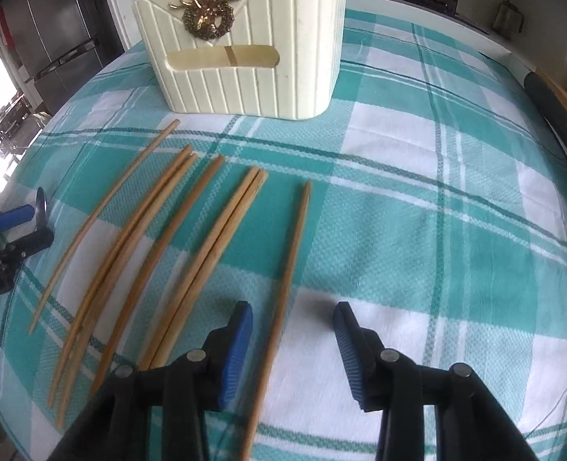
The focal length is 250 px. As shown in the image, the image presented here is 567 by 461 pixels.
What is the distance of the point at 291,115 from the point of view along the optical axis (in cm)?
18.7

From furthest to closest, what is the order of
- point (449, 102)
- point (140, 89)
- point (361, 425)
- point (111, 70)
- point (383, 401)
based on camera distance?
point (111, 70) > point (140, 89) > point (449, 102) > point (361, 425) > point (383, 401)

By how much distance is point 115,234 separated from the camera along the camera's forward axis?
0.497ft

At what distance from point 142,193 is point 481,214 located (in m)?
0.255

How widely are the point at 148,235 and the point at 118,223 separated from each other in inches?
1.37

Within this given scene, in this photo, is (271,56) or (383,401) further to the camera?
(271,56)

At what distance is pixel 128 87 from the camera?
26.4 centimetres

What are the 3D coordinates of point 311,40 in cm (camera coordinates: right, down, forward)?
(1.7, -12.5, 12.9)

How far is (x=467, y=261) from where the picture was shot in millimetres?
129

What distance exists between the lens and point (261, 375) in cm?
10.9

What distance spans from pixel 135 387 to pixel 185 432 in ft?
0.083

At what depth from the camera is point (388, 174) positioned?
162 mm

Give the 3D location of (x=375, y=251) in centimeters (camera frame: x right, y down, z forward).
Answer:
(5.3, 1.2, 13.6)

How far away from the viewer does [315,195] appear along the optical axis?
0.513 feet

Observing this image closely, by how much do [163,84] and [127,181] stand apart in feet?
0.309

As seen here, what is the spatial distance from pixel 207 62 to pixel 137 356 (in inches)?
8.17

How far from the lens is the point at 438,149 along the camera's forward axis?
174mm

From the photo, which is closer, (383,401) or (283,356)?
(383,401)

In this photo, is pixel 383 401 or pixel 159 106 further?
pixel 159 106

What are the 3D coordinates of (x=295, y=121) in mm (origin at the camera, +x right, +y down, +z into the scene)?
(9, -90, 193)

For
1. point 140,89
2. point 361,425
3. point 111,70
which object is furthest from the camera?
point 111,70

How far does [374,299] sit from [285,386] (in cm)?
6.5

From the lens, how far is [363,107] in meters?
0.200
